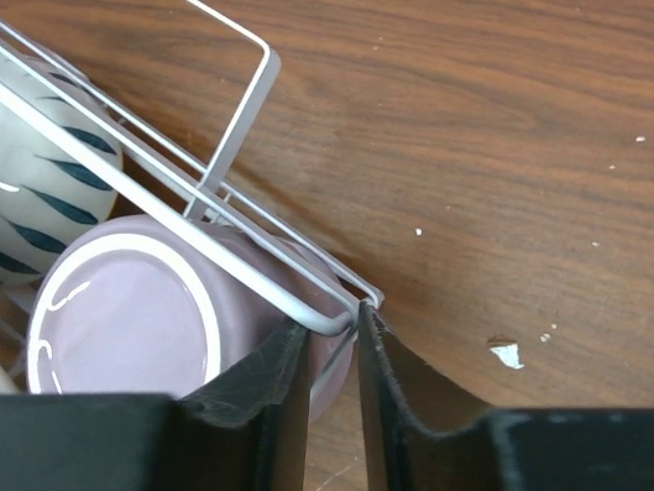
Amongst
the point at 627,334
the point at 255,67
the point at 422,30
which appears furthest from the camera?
the point at 255,67

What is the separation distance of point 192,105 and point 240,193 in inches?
2.42

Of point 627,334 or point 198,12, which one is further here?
point 198,12

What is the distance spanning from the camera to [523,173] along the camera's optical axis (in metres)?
0.244

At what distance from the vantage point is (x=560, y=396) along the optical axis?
0.238m

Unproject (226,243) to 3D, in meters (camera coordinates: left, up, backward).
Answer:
(0.032, 0.001, -0.156)

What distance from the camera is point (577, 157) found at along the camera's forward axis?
0.238 meters

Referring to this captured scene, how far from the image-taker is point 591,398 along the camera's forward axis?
23.5cm

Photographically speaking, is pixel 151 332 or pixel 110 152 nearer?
pixel 151 332

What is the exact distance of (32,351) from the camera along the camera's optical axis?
6.05 inches

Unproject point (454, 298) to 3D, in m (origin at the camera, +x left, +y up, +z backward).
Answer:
(-0.066, -0.028, -0.251)

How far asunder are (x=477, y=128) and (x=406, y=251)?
7.4cm

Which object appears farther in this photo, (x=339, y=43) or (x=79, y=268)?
(x=339, y=43)

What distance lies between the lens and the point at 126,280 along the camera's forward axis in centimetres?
14.3

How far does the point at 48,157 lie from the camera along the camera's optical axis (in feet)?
0.709

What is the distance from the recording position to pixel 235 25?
0.278 m

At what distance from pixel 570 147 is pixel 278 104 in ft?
0.510

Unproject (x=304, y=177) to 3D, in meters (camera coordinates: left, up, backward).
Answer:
(0.012, 0.037, -0.270)

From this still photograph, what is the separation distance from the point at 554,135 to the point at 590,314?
9.1cm

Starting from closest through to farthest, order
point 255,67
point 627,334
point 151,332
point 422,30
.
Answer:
point 151,332 → point 627,334 → point 422,30 → point 255,67

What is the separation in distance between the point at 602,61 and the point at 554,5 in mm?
37

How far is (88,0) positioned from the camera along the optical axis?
304mm

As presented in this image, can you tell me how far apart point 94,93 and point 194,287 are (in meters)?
0.219
